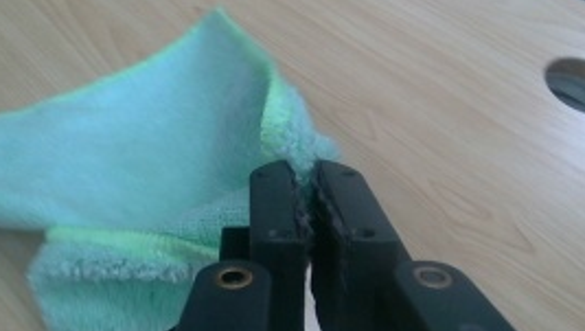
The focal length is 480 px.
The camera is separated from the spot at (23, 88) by twenty-seven centimetres.
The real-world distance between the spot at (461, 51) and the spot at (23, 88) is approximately twenty-eight centimetres.
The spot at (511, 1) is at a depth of thirty-six centimetres.
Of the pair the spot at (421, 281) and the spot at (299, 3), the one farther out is the spot at (299, 3).
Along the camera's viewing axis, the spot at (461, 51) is thirty-three centimetres out.
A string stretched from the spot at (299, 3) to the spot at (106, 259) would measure twenty-two centimetres.
